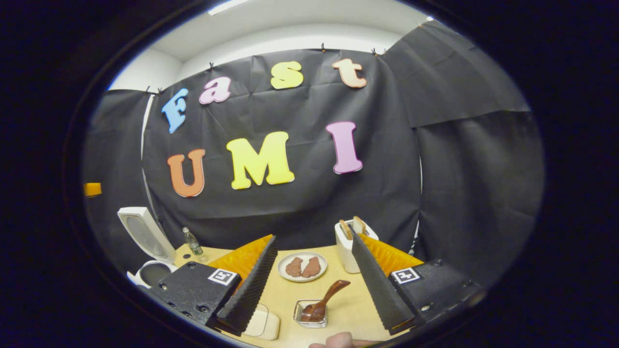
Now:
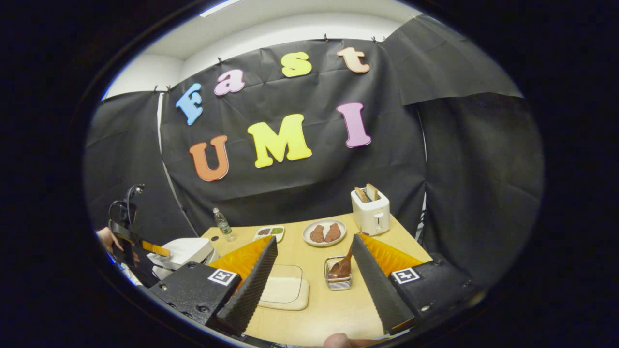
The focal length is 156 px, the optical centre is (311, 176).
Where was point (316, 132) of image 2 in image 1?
[301, 154]
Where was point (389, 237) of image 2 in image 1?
hidden
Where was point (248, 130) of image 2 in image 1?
[227, 146]
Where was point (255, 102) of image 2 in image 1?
[238, 115]
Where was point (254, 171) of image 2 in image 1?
[230, 192]
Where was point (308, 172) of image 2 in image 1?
[289, 198]
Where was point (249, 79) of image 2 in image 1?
[236, 88]
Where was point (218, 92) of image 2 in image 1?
[203, 101]
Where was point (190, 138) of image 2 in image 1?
[170, 148]
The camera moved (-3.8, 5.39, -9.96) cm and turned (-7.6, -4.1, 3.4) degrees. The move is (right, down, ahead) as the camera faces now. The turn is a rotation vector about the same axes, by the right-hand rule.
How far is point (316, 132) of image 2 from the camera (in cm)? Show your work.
Same point in image 1: (301, 154)
Lens distortion: too large to triangulate
Depth by eye ≈ 89.2 cm
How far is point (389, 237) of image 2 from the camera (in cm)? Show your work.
Same point in image 1: hidden, so can't triangulate
Depth by eye ≈ 53.3 cm
